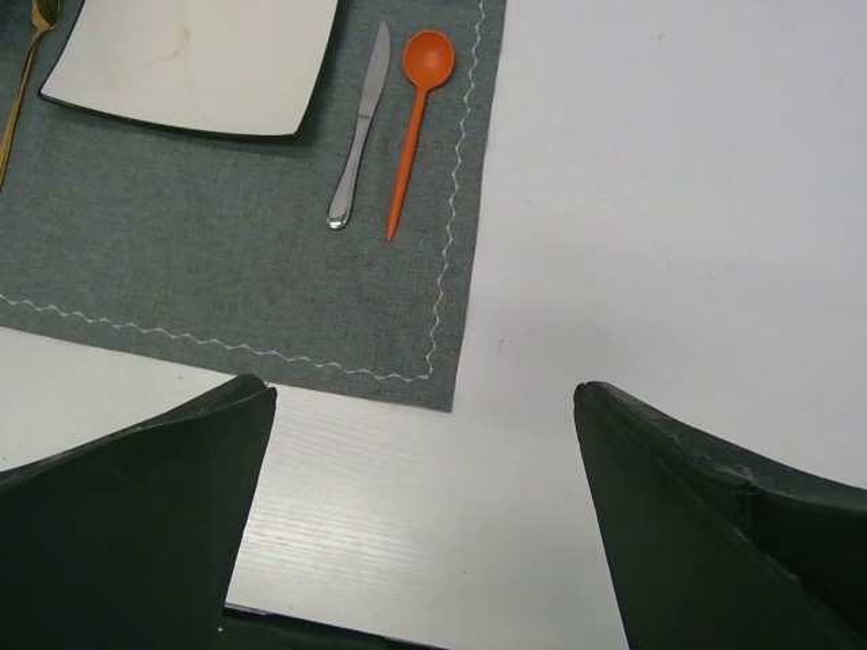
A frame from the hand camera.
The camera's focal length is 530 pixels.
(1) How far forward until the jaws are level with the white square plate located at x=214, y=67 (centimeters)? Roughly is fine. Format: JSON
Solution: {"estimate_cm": 36}
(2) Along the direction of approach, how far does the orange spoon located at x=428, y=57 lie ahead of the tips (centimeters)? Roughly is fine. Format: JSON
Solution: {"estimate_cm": 36}
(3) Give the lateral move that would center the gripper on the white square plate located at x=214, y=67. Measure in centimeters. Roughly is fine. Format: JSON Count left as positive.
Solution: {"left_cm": 18}
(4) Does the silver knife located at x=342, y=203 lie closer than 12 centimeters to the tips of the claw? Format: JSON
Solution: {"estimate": false}
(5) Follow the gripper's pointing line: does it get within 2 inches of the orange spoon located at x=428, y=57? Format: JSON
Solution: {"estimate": false}
